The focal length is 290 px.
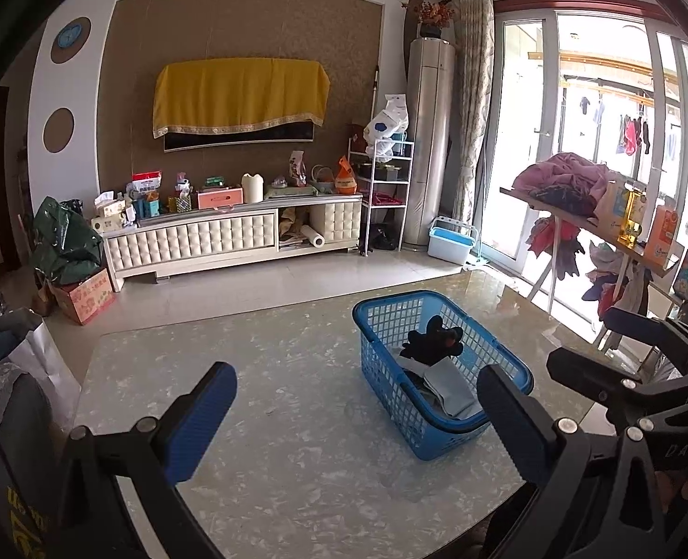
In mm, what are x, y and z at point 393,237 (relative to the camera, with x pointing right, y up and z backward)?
(372, 317, -2124)

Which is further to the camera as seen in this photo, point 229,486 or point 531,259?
point 531,259

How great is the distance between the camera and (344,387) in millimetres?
454

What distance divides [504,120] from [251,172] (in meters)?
1.921

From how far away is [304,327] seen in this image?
0.597 meters

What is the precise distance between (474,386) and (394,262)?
158.6 cm

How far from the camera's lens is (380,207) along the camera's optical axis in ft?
6.095

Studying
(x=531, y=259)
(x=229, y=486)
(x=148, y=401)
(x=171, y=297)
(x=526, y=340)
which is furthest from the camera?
(x=531, y=259)

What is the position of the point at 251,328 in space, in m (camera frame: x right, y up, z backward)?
(-0.196, -0.103, -0.579)

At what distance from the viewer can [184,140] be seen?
1.414m

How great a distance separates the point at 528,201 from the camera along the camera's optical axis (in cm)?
72.6

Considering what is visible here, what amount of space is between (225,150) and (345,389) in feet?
5.585

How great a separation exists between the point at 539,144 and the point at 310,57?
67.46 inches

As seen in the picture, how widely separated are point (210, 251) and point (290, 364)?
4.264 ft

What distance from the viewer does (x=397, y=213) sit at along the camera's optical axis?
2.050m

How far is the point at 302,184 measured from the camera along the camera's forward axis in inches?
66.82

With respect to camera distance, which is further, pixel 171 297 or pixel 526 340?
pixel 171 297

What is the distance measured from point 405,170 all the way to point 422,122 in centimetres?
39.9

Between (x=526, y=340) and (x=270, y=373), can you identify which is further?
(x=526, y=340)

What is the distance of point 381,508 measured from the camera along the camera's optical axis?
26.9 centimetres

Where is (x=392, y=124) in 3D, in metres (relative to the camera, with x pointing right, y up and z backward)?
(0.306, 0.995, -1.623)

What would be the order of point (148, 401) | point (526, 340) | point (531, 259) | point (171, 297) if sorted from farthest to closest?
1. point (531, 259)
2. point (171, 297)
3. point (526, 340)
4. point (148, 401)

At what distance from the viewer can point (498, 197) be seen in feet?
6.442
